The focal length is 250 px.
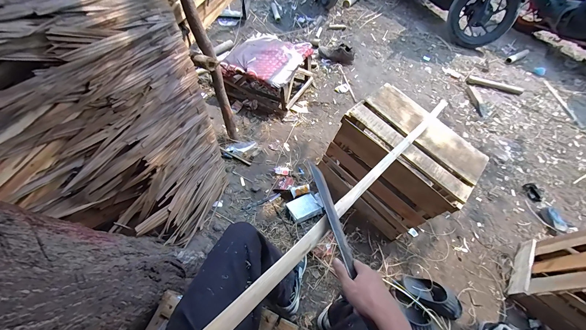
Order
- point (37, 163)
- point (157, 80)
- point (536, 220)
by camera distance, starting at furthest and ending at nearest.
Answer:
point (536, 220) > point (157, 80) > point (37, 163)

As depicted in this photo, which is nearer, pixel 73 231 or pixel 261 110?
pixel 73 231

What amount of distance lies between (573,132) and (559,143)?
0.16 metres

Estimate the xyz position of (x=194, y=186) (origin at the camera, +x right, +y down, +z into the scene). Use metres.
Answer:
(-0.393, 0.083, 0.995)

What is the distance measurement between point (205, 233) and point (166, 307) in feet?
1.63

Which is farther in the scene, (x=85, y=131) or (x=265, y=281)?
(x=85, y=131)

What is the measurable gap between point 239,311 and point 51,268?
0.27 metres

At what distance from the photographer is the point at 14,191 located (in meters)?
0.60

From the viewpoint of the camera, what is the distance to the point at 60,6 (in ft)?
2.00

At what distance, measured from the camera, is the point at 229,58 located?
149.6cm

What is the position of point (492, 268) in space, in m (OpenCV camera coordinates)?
(0.908, 0.473, 1.142)

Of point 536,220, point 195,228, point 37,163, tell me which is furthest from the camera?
point 536,220

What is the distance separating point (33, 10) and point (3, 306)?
2.157 feet

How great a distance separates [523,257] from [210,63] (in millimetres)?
1608

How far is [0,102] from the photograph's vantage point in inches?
21.21

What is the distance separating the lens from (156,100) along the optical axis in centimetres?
83.7

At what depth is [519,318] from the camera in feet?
3.38

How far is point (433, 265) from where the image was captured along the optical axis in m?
1.11

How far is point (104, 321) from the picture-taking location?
42.3 centimetres

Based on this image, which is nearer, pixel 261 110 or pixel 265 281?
pixel 265 281

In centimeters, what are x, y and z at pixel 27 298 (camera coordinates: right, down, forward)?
(-31.2, 15.7, 29.5)

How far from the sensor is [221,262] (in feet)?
1.73

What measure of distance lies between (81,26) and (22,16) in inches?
4.06
